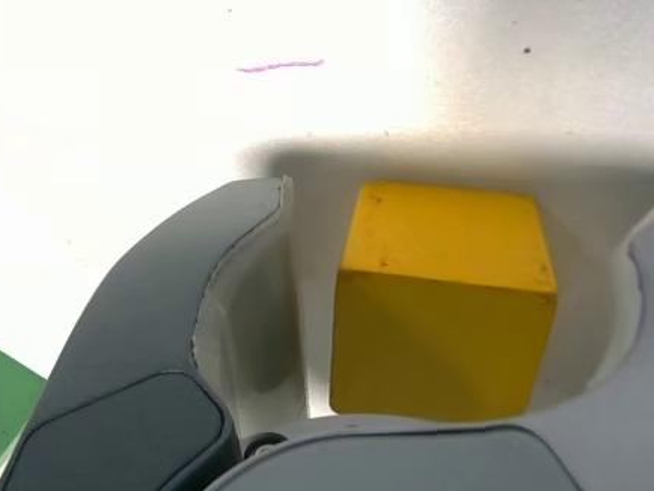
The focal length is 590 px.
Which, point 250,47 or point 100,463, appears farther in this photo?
point 250,47

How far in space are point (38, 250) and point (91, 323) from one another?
4.31 inches

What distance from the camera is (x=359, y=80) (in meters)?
0.133

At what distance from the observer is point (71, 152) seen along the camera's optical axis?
0.512 ft

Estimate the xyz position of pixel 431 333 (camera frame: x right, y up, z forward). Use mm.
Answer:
(20, -17, 116)

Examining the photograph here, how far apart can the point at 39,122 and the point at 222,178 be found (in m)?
0.052

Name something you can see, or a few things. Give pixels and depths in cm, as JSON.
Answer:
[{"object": "yellow cube", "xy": [443, 298], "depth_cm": 11.2}]

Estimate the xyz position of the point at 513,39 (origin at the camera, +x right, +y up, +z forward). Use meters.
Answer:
(0.038, 0.043, 0.124)

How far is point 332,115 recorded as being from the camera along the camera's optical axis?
0.139m

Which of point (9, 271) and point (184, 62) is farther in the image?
point (9, 271)

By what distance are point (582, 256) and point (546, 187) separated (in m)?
0.021

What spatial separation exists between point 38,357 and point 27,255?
4.5 cm

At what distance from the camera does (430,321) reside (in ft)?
0.376

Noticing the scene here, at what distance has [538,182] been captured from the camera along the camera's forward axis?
13.9 cm

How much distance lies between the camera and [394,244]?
0.119 m

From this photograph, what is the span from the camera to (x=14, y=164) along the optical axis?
16.2 cm

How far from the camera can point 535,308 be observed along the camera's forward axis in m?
0.109

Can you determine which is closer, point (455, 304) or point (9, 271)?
point (455, 304)
